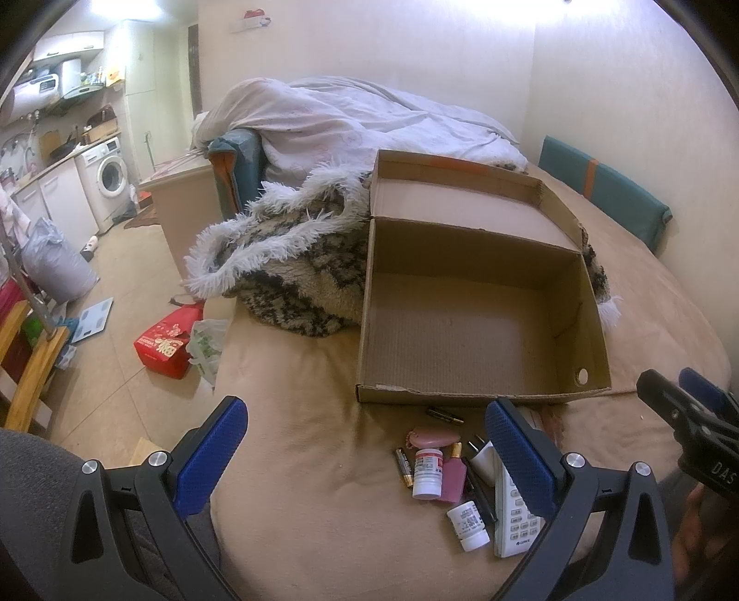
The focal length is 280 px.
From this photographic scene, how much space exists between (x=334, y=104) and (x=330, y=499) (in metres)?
1.419

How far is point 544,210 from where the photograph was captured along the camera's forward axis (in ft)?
1.273

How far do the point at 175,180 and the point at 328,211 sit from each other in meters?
0.654

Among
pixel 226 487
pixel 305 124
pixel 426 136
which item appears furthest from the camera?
pixel 426 136

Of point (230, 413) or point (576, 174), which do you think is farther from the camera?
point (576, 174)

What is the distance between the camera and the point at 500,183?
1.355ft

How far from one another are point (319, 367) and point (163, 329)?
0.842 meters

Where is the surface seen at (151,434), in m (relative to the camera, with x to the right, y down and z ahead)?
(-0.687, 0.382, 0.654)

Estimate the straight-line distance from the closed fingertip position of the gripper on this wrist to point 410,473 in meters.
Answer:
0.173

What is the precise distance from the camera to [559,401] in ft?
0.930

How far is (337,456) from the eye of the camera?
10.24 inches

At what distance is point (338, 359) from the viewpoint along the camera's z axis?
1.134ft

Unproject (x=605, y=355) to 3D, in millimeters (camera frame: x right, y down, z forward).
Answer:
(273, 47, 240)

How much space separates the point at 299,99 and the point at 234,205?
0.299m

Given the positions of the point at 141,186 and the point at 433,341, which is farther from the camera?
the point at 141,186

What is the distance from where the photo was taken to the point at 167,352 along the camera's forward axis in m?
0.753

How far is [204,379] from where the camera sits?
0.803 metres

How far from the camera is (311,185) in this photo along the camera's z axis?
0.362 meters

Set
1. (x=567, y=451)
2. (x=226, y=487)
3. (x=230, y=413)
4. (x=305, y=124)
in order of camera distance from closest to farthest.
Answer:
(x=230, y=413) < (x=226, y=487) < (x=567, y=451) < (x=305, y=124)

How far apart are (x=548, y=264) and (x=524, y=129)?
182.7 centimetres

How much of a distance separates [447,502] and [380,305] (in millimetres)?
248

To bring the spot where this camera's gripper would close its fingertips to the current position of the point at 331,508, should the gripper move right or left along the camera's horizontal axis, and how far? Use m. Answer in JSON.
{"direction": "left", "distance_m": 0.034}

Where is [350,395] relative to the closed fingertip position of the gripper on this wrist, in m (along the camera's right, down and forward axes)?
(-0.019, 0.057, 0.180)

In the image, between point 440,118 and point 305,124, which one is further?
point 440,118

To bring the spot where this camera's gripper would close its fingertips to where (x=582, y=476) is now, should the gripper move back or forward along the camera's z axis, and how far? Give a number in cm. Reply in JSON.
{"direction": "back", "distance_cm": 7.7}

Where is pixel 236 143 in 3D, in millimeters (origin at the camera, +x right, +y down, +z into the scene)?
(-257, -334, 442)

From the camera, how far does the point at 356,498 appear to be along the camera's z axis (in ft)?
0.754
